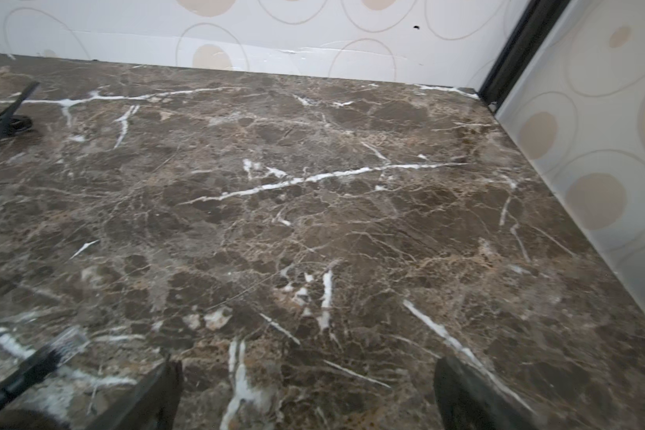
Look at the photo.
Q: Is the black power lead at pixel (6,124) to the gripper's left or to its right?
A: left
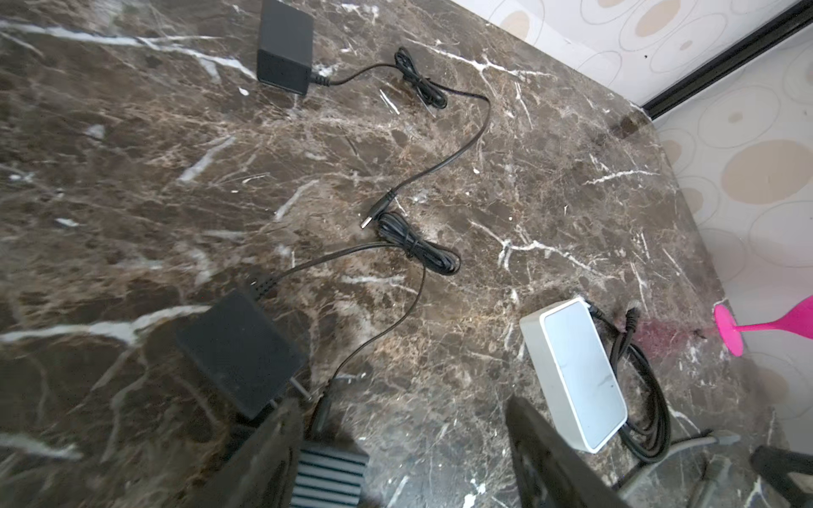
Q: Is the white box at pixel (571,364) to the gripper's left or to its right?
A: right
